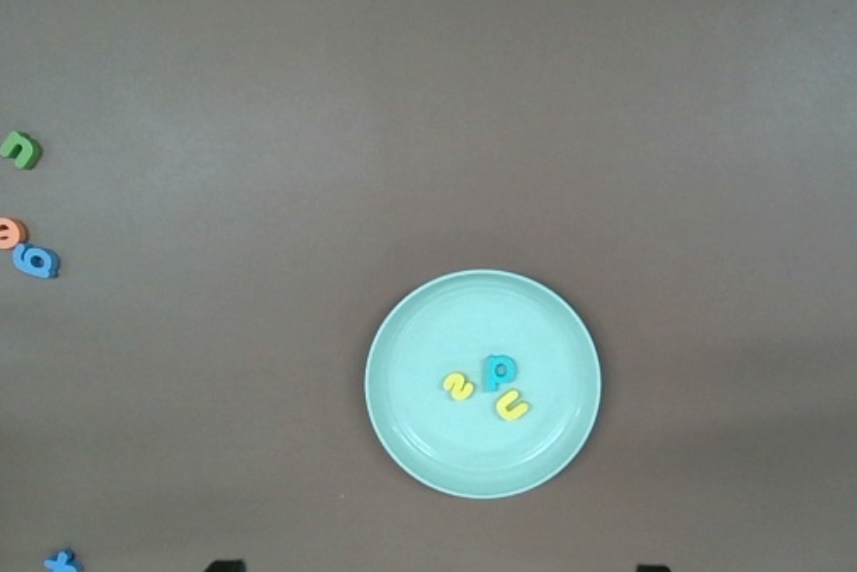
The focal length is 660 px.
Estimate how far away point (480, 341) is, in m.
0.566
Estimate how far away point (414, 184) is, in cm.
54.8
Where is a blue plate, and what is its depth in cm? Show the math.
Position in the image: (470, 438)
Edge pixels: (366, 384), (599, 384)
Span in pixels = 599 - 366 = 233 px
Physical span: about 19.7 cm
Distance from the camera = focal length * physical span / span in pixels = 660 * 19.7 / 233 = 55.8 cm
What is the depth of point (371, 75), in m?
0.532
